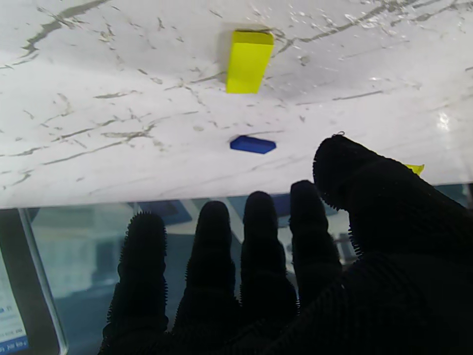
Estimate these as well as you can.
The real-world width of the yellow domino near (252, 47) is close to 2 cm.
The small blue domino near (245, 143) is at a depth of 24 cm.
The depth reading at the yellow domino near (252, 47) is 13 cm.
